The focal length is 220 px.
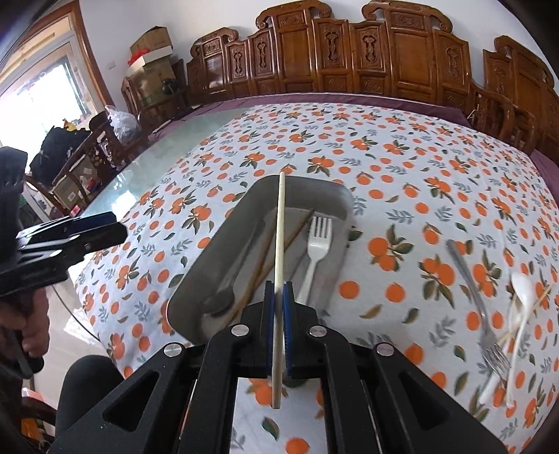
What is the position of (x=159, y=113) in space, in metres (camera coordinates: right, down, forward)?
(-0.982, -1.009, 1.370)

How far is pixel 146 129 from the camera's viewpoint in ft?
4.42

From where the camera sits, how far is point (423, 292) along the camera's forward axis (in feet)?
0.59

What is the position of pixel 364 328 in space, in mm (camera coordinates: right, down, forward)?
(81, 87, 177)

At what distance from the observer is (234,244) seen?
0.25m

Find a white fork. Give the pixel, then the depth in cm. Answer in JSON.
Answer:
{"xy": [316, 251], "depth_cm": 23.6}

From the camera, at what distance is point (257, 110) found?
2.134ft

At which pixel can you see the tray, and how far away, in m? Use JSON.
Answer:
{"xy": [217, 244], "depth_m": 0.222}

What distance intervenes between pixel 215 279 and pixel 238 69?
1.64 metres

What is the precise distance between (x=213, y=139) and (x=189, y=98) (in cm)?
154.2

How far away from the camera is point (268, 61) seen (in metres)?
1.09

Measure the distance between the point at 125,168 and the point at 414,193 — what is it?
35.86 inches

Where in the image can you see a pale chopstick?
[280,223]

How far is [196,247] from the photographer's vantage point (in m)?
0.29

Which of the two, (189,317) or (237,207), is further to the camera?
(237,207)

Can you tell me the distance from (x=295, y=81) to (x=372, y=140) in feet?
3.52

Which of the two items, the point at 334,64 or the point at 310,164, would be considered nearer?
the point at 310,164

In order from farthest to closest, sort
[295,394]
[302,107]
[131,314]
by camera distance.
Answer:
[302,107] > [131,314] > [295,394]

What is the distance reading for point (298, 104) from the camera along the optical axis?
61.5 cm

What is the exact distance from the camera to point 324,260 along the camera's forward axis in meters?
0.23
